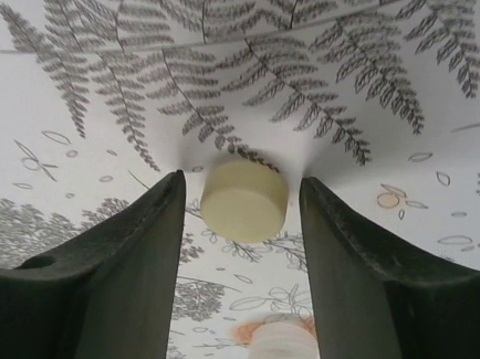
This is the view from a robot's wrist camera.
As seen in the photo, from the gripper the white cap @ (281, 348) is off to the right.
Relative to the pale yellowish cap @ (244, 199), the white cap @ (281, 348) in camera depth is farther.
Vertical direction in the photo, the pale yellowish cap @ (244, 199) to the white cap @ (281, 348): down.
